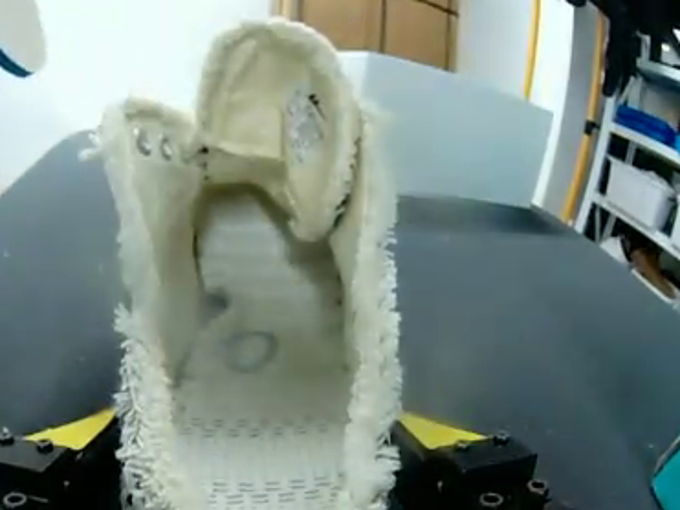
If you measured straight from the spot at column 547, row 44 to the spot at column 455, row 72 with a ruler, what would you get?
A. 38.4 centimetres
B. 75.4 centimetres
B
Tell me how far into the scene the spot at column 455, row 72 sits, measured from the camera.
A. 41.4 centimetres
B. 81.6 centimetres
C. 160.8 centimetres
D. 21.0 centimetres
C
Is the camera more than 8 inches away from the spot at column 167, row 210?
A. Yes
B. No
B
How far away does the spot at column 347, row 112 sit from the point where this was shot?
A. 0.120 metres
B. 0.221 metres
A
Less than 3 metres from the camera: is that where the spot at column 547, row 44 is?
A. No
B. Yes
B
